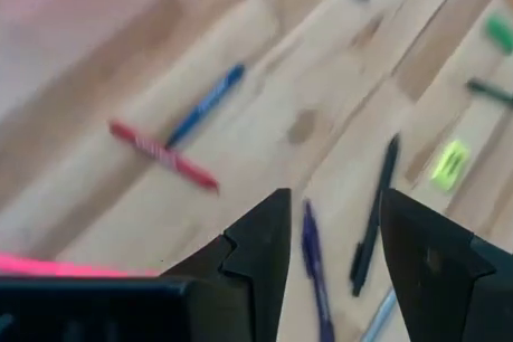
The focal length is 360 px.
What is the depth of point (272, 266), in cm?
7.5
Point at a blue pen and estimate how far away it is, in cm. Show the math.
Location: (235, 74)
Opposite edges: (167, 148), (243, 66)
Apparent size = √((243 - 167)² + (148 - 66)²) = 112 px
Actual size ≈ 8.8 cm
Distance = focal length × actual size / apparent size = 360 × 8.8 / 112 = 28.3 cm
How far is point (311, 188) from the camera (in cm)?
30.3
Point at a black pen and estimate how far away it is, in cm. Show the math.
Location: (364, 248)
Opposite edges: (353, 294), (393, 138)
Apparent size = √((393 - 353)² + (294 - 138)²) = 161 px
Actual size ≈ 14.2 cm
Distance = focal length × actual size / apparent size = 360 × 14.2 / 161 = 31.8 cm
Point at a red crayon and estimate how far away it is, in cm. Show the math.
Location: (151, 148)
Opposite edges: (109, 125), (218, 185)
Apparent size = √((218 - 109)² + (185 - 125)²) = 124 px
Actual size ≈ 8.7 cm
Distance = focal length × actual size / apparent size = 360 × 8.7 / 124 = 25.3 cm
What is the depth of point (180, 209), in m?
0.264
